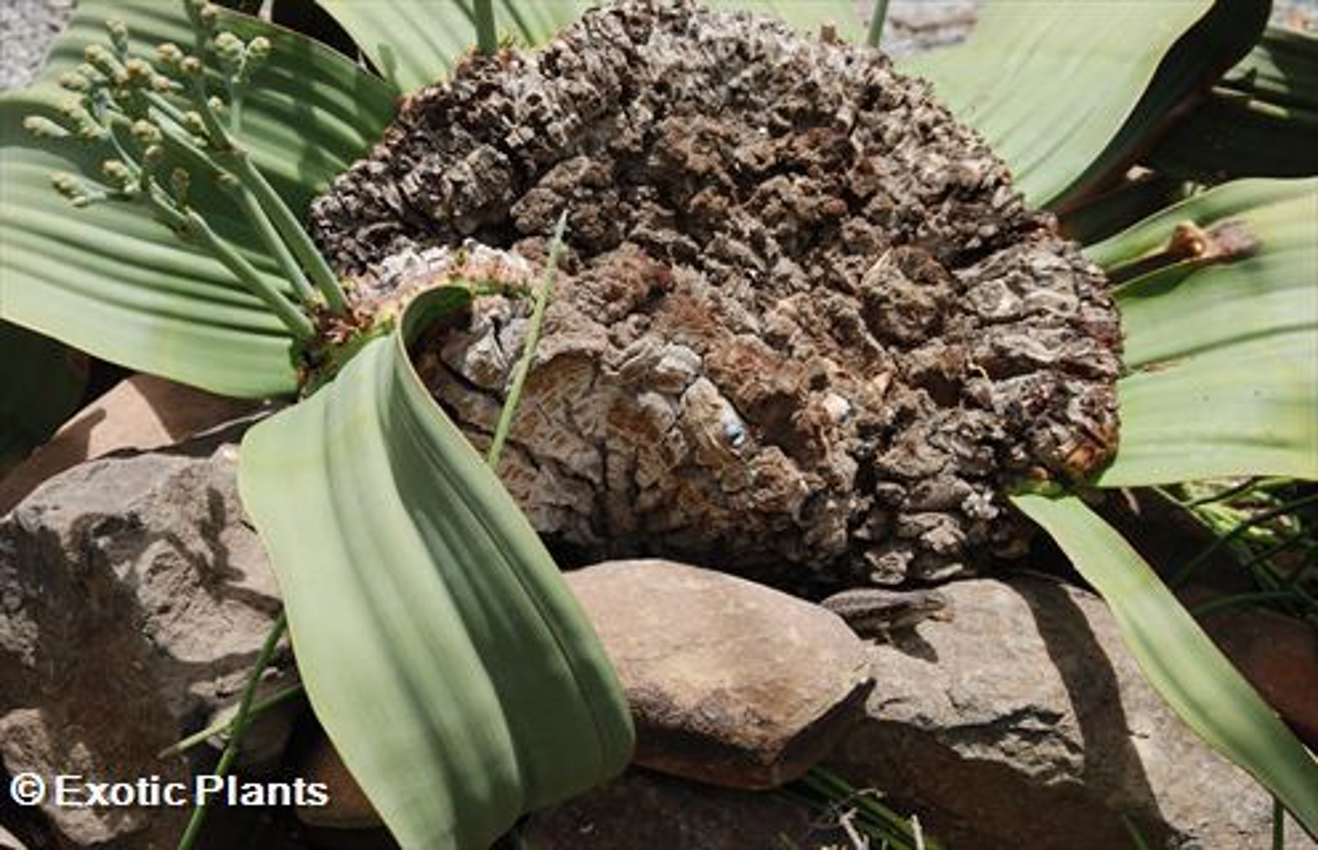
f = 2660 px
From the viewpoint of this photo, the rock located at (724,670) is 1.62m away.
